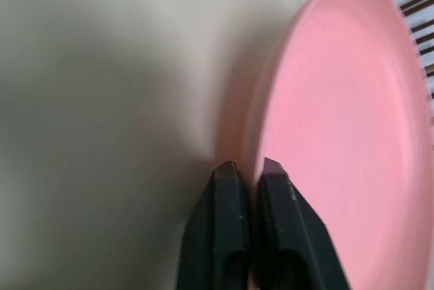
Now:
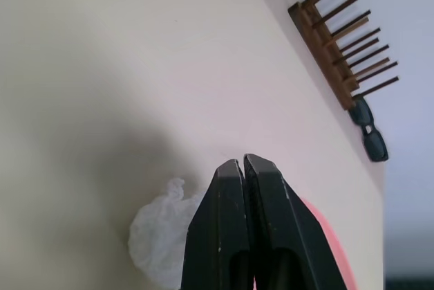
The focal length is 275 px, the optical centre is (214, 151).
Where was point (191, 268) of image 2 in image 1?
on the gripper
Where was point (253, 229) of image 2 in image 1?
on the gripper
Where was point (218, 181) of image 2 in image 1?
on the gripper
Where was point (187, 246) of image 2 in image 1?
on the gripper
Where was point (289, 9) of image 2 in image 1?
hidden
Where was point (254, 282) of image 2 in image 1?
on the gripper
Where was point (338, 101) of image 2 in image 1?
hidden
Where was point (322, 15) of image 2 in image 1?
hidden
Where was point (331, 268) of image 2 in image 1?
on the gripper
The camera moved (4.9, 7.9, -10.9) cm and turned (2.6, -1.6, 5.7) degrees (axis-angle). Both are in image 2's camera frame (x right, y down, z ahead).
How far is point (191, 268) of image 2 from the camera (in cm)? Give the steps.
Same point in image 1: it moves with the camera, so can't triangulate
Depth by eye ≈ 5.9 cm
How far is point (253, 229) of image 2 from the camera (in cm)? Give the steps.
Same point in image 1: it moves with the camera, so can't triangulate
Depth by eye ≈ 6.8 cm
